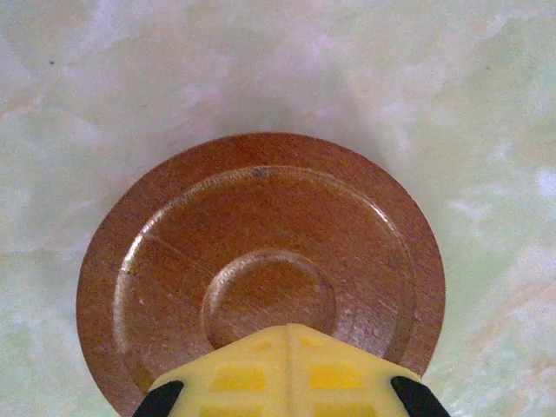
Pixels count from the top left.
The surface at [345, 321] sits 108 millimetres from the camera.
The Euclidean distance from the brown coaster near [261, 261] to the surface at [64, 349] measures 69 millimetres.
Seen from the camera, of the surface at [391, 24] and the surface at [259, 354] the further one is the surface at [391, 24].
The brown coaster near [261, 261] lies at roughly 102 millimetres from the camera.
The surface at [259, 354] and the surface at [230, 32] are 82 millimetres apart.
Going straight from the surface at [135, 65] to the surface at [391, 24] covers 72 millimetres.
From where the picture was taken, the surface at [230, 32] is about 92 millimetres away.
